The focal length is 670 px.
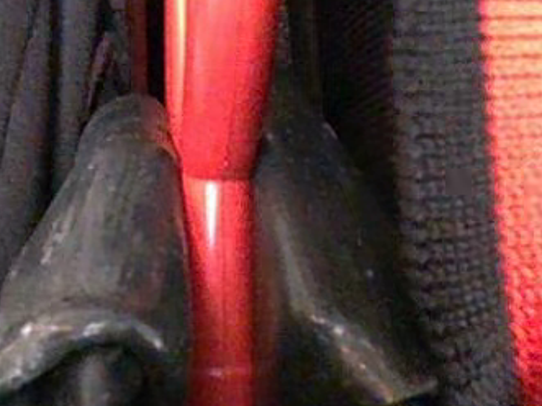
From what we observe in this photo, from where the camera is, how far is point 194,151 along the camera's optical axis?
0.064 meters

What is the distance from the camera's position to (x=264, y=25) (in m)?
0.059

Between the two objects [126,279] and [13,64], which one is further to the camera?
[13,64]

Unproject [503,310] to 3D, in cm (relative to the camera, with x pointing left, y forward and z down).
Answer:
(-2.1, 6.3, 1.0)

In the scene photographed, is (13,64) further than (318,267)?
Yes

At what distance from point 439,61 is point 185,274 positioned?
3.2cm

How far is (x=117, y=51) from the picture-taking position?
0.096 metres

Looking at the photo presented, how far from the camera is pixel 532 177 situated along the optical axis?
68 millimetres

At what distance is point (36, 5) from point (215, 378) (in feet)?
0.189

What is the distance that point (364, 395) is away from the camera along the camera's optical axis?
55 mm

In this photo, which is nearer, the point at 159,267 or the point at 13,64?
the point at 159,267

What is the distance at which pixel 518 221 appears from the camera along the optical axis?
0.067 metres

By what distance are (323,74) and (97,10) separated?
3.4 cm

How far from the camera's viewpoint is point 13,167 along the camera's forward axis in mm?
83

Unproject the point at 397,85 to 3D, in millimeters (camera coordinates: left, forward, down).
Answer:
(-12, 67, -12)

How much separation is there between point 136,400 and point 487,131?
1.63 inches

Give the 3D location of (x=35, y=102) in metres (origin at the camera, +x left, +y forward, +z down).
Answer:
(0.032, 0.085, -0.014)

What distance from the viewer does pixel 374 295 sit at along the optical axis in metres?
0.059

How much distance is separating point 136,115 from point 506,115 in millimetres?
39

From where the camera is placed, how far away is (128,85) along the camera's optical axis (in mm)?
97

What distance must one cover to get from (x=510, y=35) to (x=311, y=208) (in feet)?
0.088
